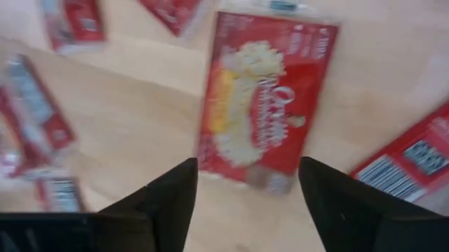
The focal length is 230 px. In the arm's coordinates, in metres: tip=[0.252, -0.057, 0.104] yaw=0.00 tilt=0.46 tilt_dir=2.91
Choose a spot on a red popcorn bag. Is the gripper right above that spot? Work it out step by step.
Red popcorn bag: at (405, 171)
Where the gripper would land: (289, 122)
Error right in the image: about 0.089 m
Error up in the image: about -0.028 m
Image right, in the arm's axes = (cos(yaw), sin(yaw)) = (cos(0.00), sin(0.00)) = (1.000, 0.000)
Image up, in the arm's axes = (-sin(yaw), cos(yaw)) = (0.000, 1.000)
Move = error right * image right + error up * image up = 0.089 * (1.000, 0.000) + (-0.028) * (0.000, 1.000) = (0.089, -0.028) m
Target = tip + move = (0.252, -0.057) + (0.089, -0.028) = (0.341, -0.085) m
Distance to move = sqrt(0.089^2 + (-0.028)^2) = 0.093 m
Lined up (within 0.02 m)? 0.093 >= 0.02, so no
